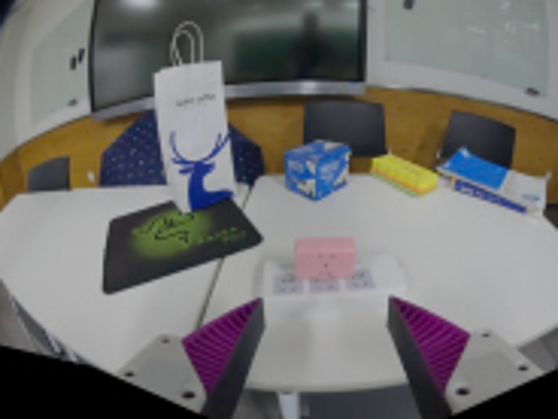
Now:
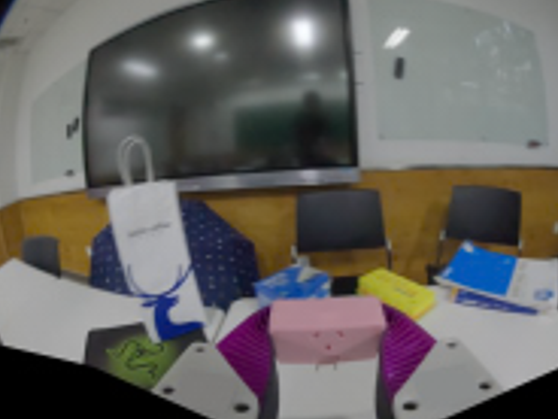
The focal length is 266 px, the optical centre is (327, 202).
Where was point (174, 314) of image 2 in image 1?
[208, 181]
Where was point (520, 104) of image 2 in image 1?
[522, 53]
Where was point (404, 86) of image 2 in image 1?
[413, 17]
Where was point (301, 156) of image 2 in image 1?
[307, 70]
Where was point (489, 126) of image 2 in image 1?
[491, 65]
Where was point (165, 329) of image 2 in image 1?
[198, 197]
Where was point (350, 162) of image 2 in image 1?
[357, 77]
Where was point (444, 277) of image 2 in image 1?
[444, 168]
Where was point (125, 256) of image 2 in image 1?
[168, 127]
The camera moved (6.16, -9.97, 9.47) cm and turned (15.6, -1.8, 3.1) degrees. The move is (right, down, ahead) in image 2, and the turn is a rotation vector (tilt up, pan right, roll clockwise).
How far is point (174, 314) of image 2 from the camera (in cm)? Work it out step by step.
In image 1: (208, 181)
Lens distortion: too large to triangulate
Depth: about 39.8 cm
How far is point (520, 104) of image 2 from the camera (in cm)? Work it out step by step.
In image 1: (522, 53)
Lens distortion: too large to triangulate
Depth: about 144.8 cm
